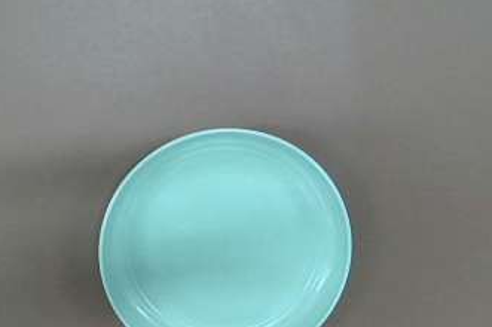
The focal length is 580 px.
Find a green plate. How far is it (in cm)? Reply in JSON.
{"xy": [225, 244], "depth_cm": 47.0}
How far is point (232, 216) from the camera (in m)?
0.465
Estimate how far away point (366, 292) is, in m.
0.489
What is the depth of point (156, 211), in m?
0.460
